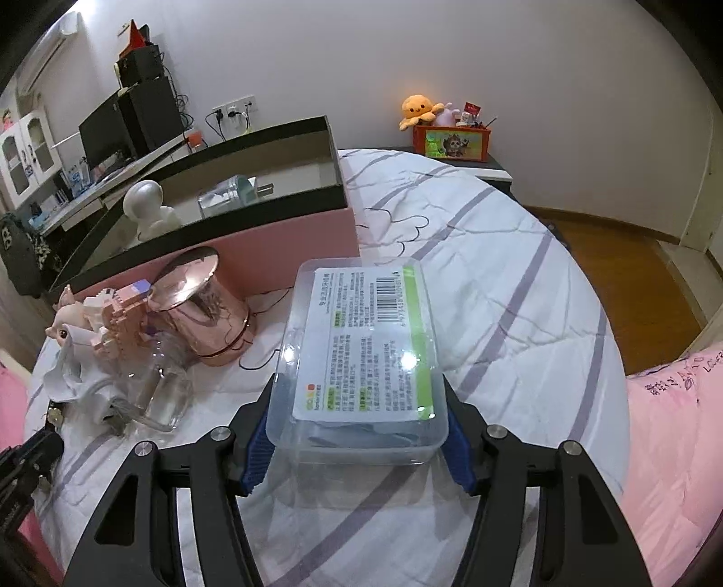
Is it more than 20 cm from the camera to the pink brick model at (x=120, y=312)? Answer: No.
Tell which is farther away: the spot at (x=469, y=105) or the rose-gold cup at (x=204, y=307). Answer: spot at (x=469, y=105)
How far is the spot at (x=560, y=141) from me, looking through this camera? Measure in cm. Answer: 99.6
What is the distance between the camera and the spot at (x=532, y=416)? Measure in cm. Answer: 9.8
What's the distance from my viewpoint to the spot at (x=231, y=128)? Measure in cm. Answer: 109.1
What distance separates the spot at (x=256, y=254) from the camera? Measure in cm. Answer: 14.7
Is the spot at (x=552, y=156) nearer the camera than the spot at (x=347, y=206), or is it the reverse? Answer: spot at (x=347, y=206)
